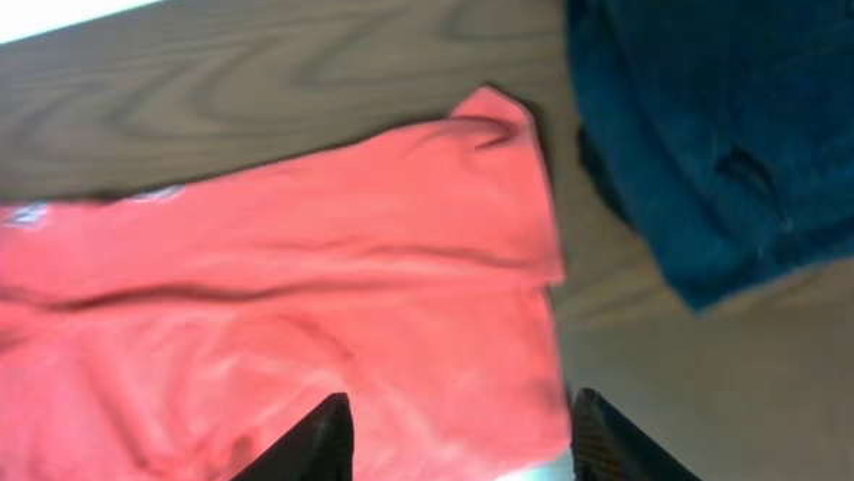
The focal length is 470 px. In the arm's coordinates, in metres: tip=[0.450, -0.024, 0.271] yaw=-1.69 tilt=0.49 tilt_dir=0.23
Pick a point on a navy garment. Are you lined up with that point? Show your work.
Navy garment: pixel (750, 96)
Spot straight below the gripper: (524, 310)
Error right in the image: about 0.130 m
Error up in the image: about 0.129 m
Image right, in the arm's axes = (cos(yaw), sin(yaw)) = (cos(-1.69), sin(-1.69)) = (-0.119, -0.993)
Image up, in the arm's axes = (-sin(yaw), cos(yaw)) = (0.993, -0.119)
Move = error right * image right + error up * image up = 0.130 * (-0.119, -0.993) + 0.129 * (0.993, -0.119) = (0.113, -0.144) m
Goal = tip + move = (0.450, -0.024) + (0.113, -0.144) = (0.563, -0.168) m
Length of the move = sqrt(0.113^2 + (-0.144)^2) = 0.183 m
Lined up (within 0.02 m)? 0.183 >= 0.02, so no
